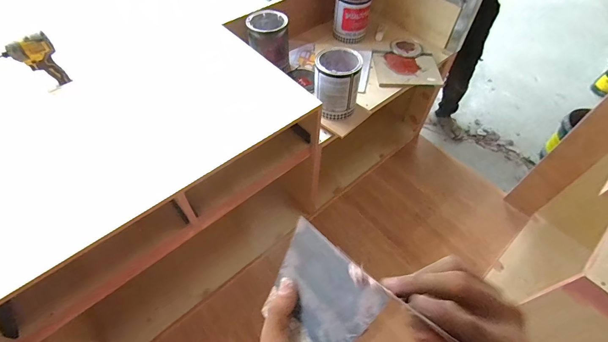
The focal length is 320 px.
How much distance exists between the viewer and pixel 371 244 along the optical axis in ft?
5.31

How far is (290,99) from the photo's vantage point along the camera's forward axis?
1.09 meters

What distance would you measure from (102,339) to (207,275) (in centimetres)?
47.0

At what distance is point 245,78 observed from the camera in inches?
45.62

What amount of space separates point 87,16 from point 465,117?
2260 mm

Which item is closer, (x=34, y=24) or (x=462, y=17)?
(x=34, y=24)

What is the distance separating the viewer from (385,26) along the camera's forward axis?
1.64 meters

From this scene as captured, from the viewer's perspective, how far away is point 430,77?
55.24 inches

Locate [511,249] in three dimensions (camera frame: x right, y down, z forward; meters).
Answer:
(1.085, 0.410, 1.653)

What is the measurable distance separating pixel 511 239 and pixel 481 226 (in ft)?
0.51

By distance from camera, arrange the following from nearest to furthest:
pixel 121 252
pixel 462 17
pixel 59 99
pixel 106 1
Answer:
pixel 121 252, pixel 59 99, pixel 106 1, pixel 462 17

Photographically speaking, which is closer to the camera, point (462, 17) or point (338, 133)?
point (338, 133)

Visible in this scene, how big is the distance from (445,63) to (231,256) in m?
1.51

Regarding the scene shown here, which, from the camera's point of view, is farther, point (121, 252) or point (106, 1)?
point (106, 1)

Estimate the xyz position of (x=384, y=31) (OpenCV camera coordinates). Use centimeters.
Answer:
(41.2, -71.0, 160.7)

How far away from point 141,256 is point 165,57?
0.75m

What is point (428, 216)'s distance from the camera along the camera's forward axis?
1.73 metres

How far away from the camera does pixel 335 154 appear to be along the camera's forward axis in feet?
5.53

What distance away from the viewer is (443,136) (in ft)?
7.46

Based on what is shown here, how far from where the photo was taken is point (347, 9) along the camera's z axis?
1449 millimetres

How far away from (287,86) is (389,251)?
1.00m

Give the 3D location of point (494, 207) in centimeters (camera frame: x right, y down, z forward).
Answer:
(111.8, 21.2, 185.5)

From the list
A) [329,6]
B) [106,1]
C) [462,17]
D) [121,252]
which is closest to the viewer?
[121,252]
